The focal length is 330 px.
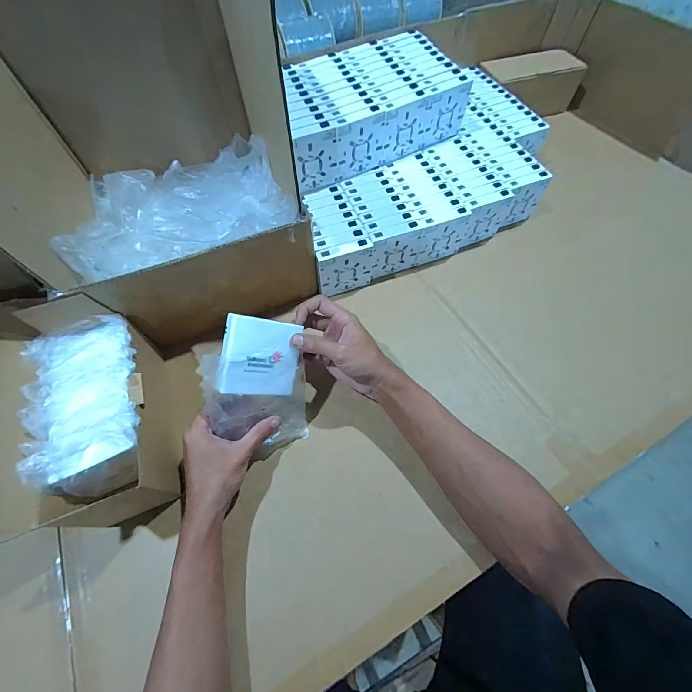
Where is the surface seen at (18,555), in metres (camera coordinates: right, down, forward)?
(-0.362, 0.231, 0.361)

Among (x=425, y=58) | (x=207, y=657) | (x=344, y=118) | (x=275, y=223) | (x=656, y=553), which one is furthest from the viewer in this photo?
(x=656, y=553)

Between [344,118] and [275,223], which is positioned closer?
[275,223]

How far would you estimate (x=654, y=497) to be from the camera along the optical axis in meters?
1.003

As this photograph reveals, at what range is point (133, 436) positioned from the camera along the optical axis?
336mm

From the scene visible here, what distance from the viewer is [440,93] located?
1.708 feet

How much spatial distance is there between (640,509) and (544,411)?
95.0cm

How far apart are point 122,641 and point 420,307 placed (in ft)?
1.785

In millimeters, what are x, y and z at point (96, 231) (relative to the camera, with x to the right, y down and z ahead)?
(-335, -155, 439)

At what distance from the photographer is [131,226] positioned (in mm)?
457

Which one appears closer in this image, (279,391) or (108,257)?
(279,391)

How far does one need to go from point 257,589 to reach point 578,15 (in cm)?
117.8

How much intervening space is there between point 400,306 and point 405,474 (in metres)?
0.254

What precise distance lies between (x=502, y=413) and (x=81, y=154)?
72.9cm

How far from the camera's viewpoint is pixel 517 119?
24.59 inches

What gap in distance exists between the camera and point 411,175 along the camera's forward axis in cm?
55.4

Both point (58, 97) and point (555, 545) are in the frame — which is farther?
point (58, 97)

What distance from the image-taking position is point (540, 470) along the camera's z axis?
0.410 m

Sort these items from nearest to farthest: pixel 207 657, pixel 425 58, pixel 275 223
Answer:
pixel 207 657 → pixel 275 223 → pixel 425 58

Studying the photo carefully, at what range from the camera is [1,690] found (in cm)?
31.7

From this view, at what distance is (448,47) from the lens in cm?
66.6

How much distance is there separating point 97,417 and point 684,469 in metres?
1.653

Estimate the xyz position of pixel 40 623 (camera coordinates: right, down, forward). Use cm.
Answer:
(-31.8, 29.0, 34.0)
